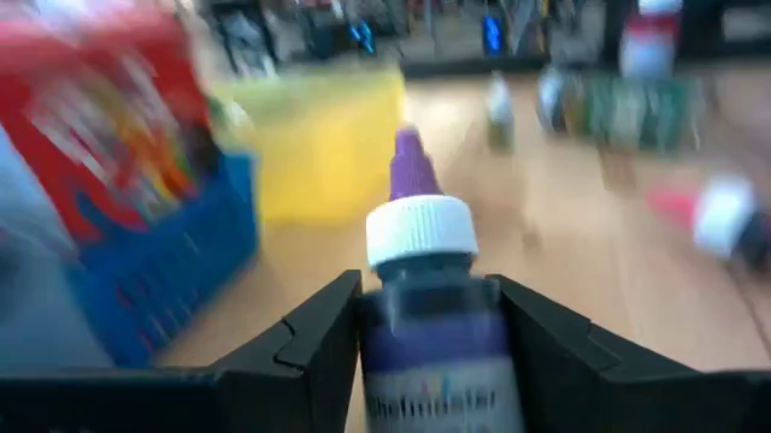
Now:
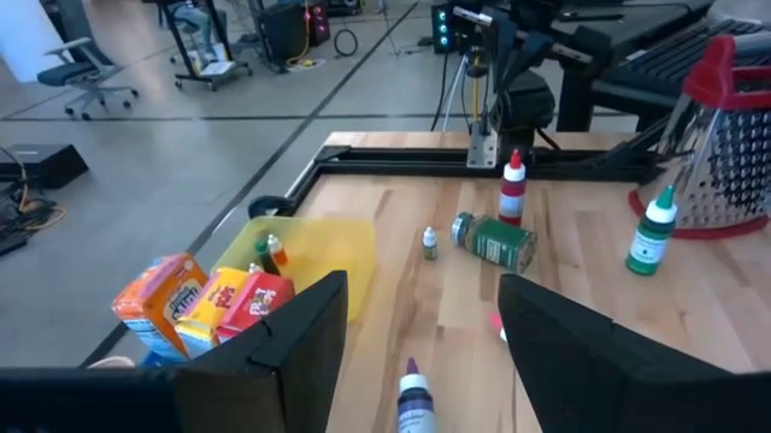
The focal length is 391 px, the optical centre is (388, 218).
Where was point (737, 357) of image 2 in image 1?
out of view
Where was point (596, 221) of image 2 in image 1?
out of view
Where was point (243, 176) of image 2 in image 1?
hidden
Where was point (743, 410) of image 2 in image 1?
on the gripper
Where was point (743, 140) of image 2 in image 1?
out of view
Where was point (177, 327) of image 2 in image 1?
out of view
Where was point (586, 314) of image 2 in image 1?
on the gripper
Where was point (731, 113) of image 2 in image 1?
out of view
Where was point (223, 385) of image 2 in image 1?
on the gripper
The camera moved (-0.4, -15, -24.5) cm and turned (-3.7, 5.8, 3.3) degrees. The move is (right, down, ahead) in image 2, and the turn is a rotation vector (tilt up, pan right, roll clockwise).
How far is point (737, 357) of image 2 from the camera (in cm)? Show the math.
In image 1: out of view, so can't triangulate
Depth ~ 41.3 cm
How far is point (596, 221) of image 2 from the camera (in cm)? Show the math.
In image 1: out of view, so can't triangulate
Depth ~ 61.1 cm
